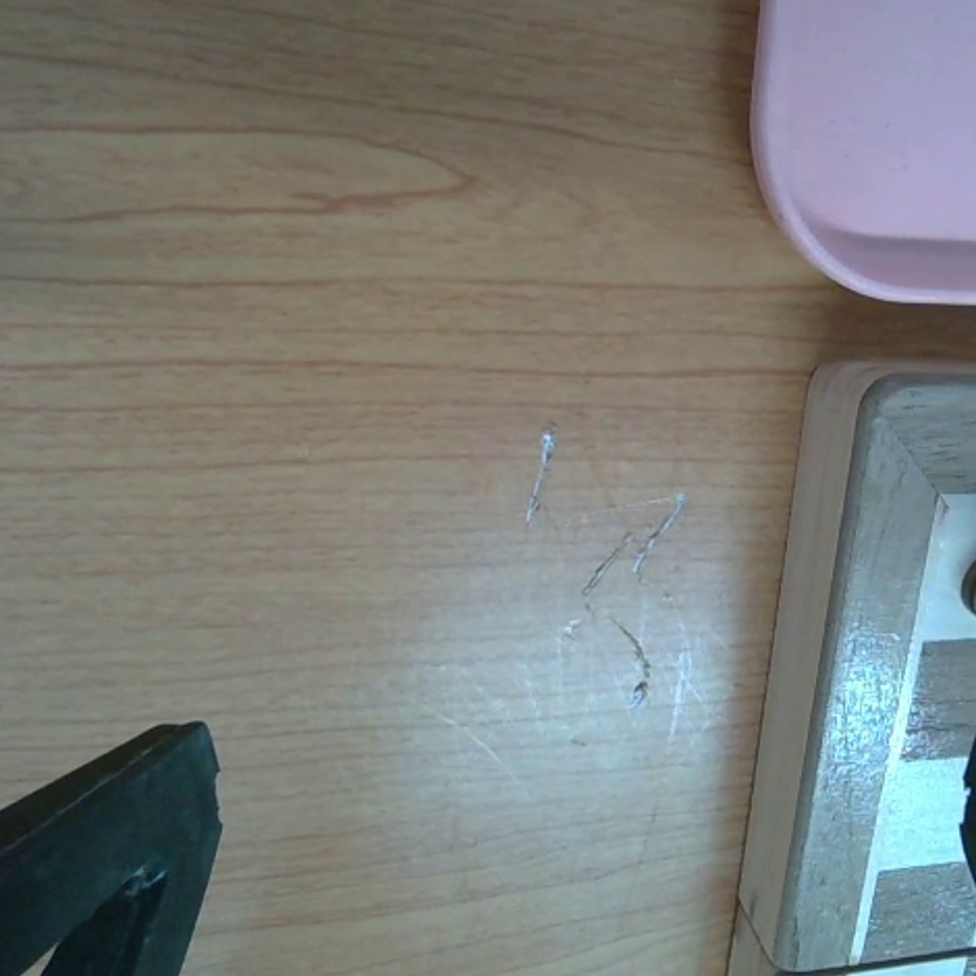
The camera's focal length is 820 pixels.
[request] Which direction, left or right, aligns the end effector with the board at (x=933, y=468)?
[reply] right
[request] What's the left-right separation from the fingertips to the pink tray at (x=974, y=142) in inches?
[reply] right by 3.1
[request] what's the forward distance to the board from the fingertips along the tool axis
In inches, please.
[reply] 2.9
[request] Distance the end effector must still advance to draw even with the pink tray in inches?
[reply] 4.2
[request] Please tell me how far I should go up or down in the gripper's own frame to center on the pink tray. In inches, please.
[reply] up by 2.6
